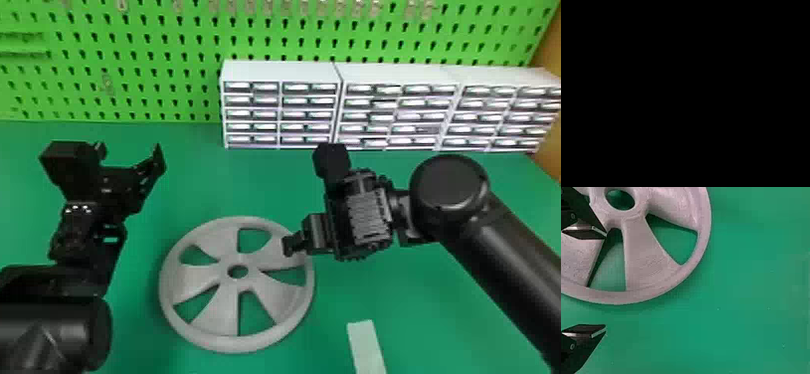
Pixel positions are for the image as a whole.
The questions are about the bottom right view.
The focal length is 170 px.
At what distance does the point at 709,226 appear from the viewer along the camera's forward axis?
27.6 cm

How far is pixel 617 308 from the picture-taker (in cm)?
24.9

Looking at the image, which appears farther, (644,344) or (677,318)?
(677,318)

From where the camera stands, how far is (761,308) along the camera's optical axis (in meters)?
0.359

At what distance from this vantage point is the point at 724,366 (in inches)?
12.00

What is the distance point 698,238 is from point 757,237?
0.598 feet

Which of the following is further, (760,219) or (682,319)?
(760,219)

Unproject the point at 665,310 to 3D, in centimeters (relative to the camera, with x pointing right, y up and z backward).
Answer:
(-3.3, -5.0, -27.7)

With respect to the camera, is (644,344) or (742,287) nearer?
(644,344)

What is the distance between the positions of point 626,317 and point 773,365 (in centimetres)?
31.4

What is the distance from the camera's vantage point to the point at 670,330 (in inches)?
10.83

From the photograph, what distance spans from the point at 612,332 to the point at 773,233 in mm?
408

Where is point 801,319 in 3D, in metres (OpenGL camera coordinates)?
(0.276, -0.094, -0.404)

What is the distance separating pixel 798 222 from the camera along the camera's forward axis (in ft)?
1.490

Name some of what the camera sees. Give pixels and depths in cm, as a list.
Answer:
- wheel (642, 253): 25.4 cm

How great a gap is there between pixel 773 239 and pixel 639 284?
33.4 centimetres

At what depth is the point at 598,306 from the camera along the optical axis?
239 millimetres

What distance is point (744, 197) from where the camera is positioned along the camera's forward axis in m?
0.392
